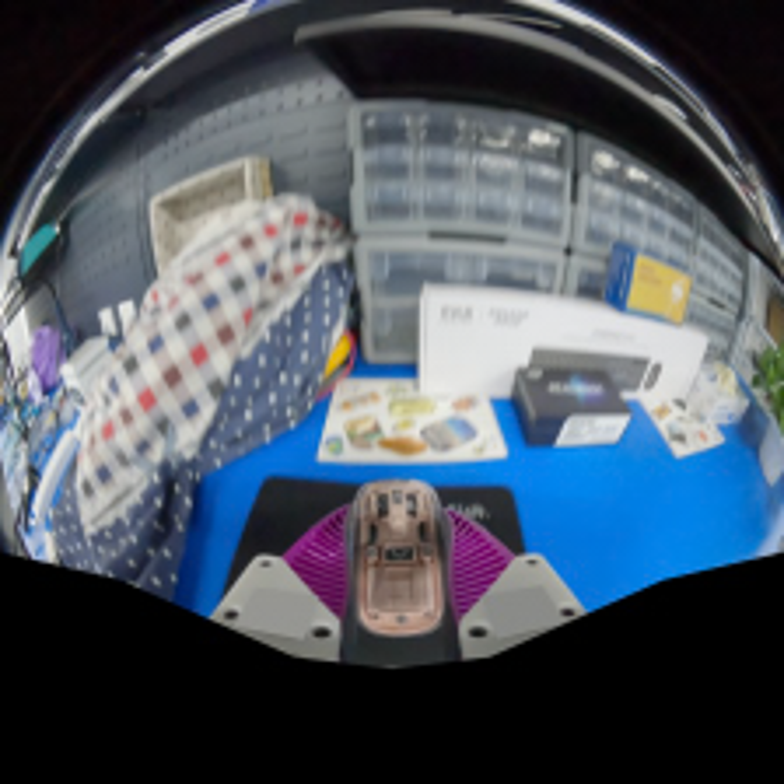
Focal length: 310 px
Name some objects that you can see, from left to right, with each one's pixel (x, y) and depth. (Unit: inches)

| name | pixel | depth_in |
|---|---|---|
| checkered cloth | [159, 397] | 9.2 |
| beige plastic basket | [176, 215] | 16.9 |
| black mouse pad | [281, 512] | 10.6 |
| sticker sheet | [376, 421] | 14.8 |
| clear plastic drawer organizer | [393, 274] | 15.0 |
| clear plastic drawer organizer | [418, 166] | 11.7 |
| small black box | [561, 407] | 12.2 |

